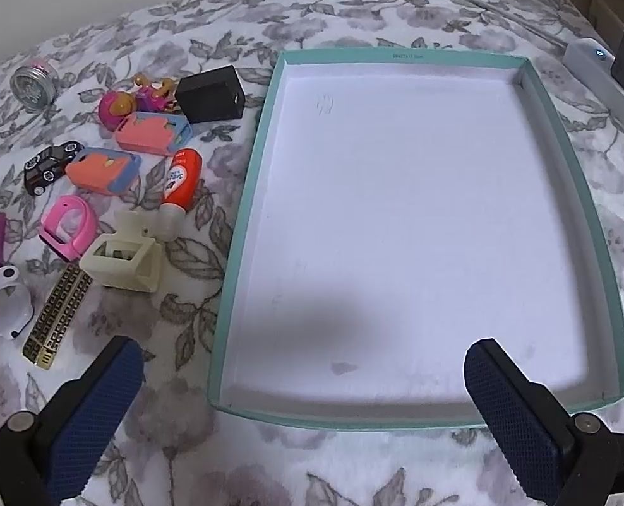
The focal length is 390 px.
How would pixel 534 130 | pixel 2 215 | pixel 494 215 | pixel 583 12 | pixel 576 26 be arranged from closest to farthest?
pixel 494 215 → pixel 534 130 → pixel 2 215 → pixel 576 26 → pixel 583 12

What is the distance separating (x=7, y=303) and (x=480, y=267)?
34.8 cm

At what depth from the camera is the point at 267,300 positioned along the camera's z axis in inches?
9.26

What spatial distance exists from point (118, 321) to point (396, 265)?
0.188 meters

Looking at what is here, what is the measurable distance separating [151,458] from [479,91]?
378 millimetres

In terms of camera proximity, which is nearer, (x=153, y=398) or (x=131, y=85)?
(x=153, y=398)

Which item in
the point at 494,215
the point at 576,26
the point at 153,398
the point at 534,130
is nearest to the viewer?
the point at 153,398

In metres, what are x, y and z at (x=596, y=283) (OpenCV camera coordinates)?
(0.182, 0.023, 0.201)

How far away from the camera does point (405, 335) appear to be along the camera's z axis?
21.5 cm

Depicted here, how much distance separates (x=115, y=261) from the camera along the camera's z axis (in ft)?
0.759

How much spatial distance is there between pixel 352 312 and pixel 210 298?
0.090 m

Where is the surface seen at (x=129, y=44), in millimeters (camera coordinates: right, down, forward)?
(-250, -282, 433)

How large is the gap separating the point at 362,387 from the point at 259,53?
0.334 metres

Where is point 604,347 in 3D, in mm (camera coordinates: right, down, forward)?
(179, 61, 184)

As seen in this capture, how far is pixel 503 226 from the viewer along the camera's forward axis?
0.239 m

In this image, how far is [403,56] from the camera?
0.306m

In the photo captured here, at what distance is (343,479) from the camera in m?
0.181

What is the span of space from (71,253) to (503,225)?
316 millimetres

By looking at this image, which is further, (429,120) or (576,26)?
(576,26)

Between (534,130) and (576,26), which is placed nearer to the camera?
(534,130)

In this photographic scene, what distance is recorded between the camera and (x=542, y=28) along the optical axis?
0.356 m

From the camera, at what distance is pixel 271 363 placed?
21.6 cm

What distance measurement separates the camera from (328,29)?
377 millimetres
